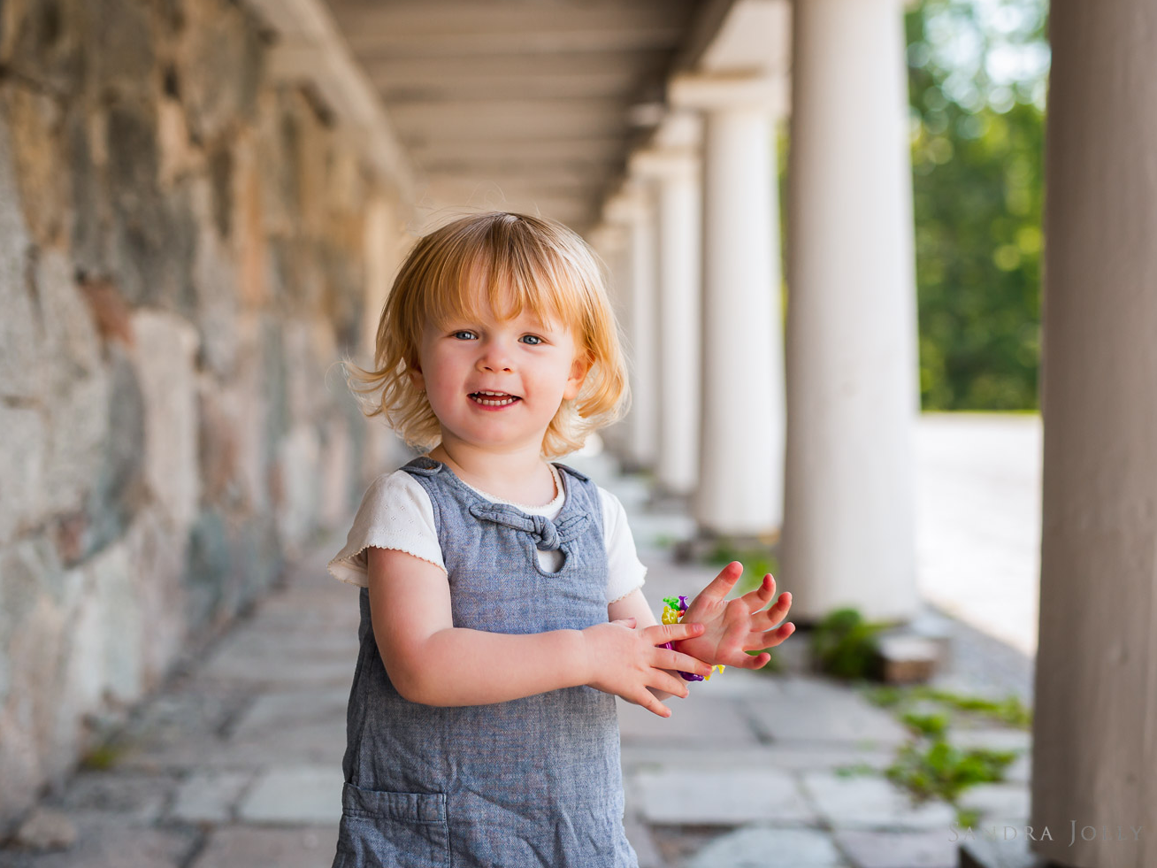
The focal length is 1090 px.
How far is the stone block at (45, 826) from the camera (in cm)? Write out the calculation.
Edge pixels: (12, 835), (78, 835)
True size ≈ 14.3 cm
Size in pixels = 78 - 12 = 66 px
Distance from the camera = focal length × true size / size in pixels = 1090 × 14.3 / 66 = 236.2 cm
